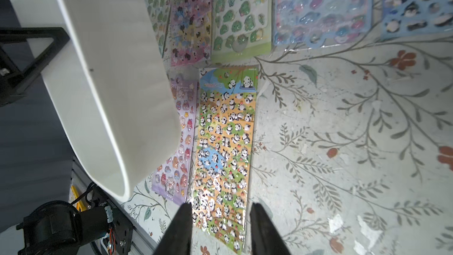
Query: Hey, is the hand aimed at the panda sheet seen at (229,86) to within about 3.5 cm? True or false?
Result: True
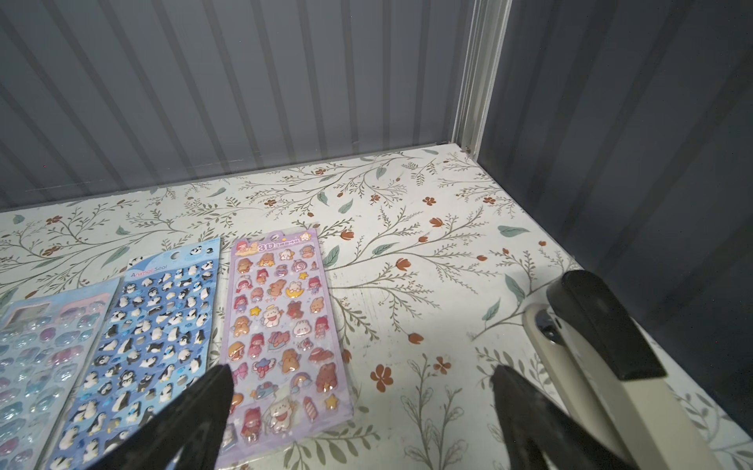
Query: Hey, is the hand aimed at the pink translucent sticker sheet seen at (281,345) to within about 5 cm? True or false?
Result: False
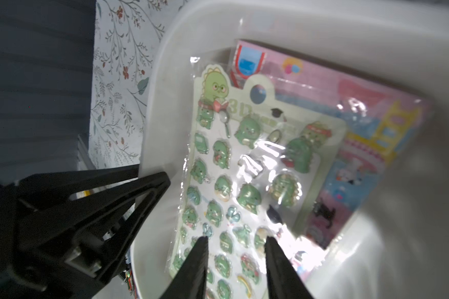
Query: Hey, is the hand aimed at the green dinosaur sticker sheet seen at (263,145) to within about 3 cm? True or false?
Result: False
